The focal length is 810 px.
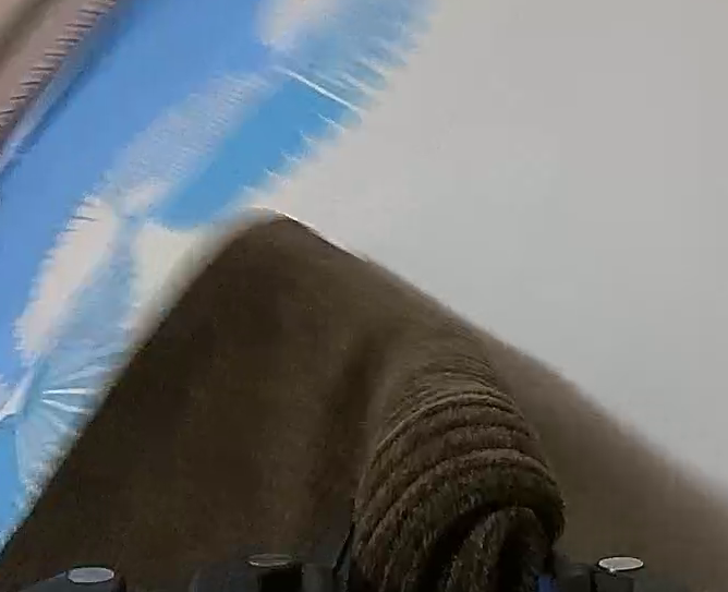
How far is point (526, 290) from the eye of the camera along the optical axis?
0.893ft

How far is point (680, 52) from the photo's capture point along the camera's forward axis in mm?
292

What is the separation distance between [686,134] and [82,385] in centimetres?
37.1

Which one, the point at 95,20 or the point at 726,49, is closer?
the point at 726,49

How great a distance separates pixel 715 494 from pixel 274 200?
12.12 inches

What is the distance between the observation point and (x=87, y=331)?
1.702ft

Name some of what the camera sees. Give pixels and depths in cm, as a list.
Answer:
- pants (455, 473): 12.3 cm

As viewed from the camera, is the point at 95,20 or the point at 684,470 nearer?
the point at 684,470

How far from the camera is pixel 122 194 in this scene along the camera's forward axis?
63.3 cm

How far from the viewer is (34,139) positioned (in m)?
1.04

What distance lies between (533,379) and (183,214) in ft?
1.09

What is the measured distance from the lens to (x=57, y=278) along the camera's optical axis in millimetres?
629

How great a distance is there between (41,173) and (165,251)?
47.0 cm

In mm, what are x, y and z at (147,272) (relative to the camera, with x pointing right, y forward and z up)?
(-137, 506, 16)

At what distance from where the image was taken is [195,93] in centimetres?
66.5

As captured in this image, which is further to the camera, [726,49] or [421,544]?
[726,49]

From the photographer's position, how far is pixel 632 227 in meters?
0.26

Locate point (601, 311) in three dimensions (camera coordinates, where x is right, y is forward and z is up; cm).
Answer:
(7.3, 24.5, -0.4)
